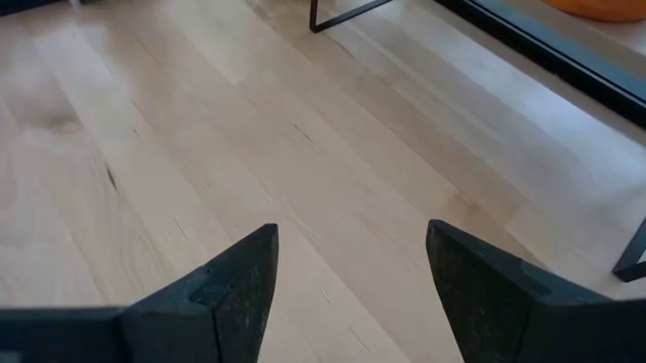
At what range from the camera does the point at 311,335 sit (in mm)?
231

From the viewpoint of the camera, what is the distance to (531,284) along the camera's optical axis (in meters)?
0.065

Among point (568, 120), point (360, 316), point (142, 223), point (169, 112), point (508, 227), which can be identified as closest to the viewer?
point (360, 316)

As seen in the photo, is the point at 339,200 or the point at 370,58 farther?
the point at 370,58

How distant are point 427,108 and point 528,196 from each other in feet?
0.439

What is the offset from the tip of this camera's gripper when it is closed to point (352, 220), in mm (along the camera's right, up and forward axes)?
(16, -14, 172)

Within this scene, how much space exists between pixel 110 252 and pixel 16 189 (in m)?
0.105

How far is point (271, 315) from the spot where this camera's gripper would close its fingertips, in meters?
0.155

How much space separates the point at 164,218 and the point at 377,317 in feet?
0.607

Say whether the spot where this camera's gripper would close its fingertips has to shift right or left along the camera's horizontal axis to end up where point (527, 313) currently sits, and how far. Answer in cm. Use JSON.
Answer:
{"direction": "right", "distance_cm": 2.9}

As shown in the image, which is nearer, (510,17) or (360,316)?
(360,316)

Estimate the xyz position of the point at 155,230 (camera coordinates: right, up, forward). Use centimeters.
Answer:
(-13.2, -3.9, 26.1)

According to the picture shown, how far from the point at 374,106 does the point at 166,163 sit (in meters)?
0.217

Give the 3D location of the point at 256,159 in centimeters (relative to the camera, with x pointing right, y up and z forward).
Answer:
(-6.0, 2.1, 30.5)

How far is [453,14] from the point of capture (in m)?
0.463

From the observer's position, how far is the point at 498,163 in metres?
0.327

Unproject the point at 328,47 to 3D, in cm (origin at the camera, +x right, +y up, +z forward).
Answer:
(0.8, 16.5, 40.0)

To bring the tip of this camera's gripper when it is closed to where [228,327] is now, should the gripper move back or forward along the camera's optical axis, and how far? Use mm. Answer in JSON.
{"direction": "back", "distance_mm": 48}

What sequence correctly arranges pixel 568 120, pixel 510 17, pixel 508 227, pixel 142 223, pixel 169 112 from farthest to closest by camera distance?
1. pixel 510 17
2. pixel 568 120
3. pixel 169 112
4. pixel 508 227
5. pixel 142 223

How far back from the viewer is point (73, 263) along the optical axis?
0.242 metres

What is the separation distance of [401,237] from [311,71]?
0.215 meters

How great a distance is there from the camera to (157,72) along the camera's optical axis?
35.4 cm

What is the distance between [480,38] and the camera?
43.9 centimetres

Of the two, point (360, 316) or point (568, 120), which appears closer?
point (360, 316)

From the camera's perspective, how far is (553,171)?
0.328 m

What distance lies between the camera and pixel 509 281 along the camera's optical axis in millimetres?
67

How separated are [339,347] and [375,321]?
0.032m
